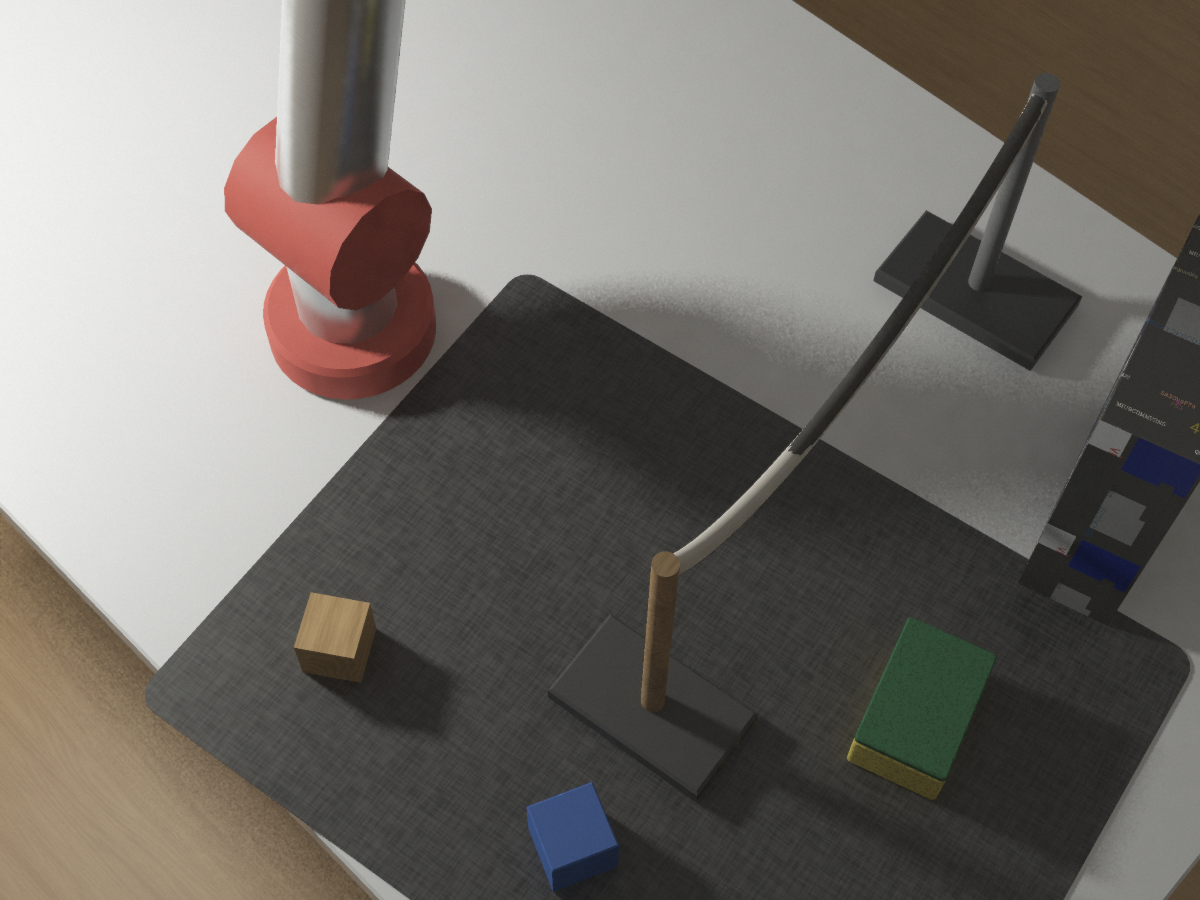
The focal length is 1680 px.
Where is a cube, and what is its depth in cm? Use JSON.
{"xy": [573, 836], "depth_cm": 94.0}
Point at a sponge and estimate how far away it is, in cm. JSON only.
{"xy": [922, 708], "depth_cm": 98.3}
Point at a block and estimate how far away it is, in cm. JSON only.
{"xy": [335, 637], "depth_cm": 100.5}
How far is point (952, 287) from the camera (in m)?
1.168
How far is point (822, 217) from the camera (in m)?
1.219
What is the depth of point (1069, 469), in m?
1.113
